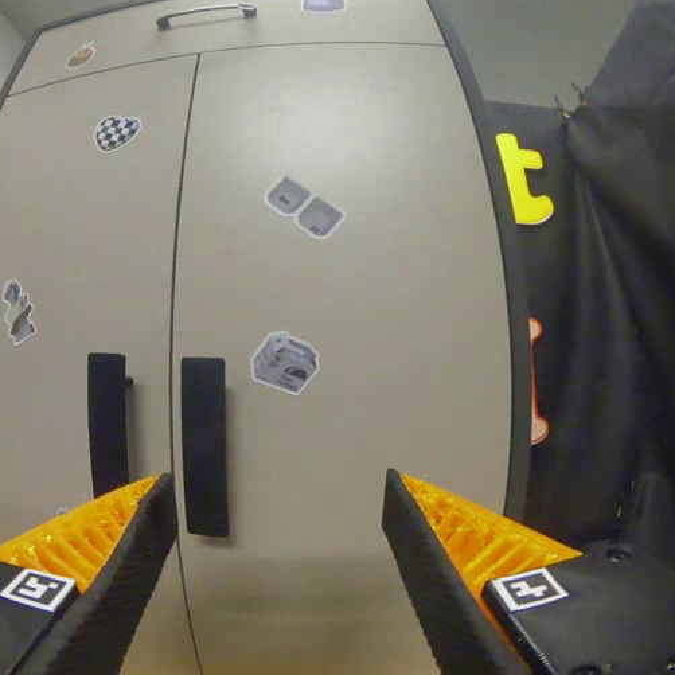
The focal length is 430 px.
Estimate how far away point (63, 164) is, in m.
0.36
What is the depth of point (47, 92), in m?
0.39
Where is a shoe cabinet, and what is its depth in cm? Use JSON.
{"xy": [225, 340], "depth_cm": 30.6}
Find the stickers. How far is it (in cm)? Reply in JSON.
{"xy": [283, 361], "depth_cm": 29.7}
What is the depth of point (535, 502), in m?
0.73
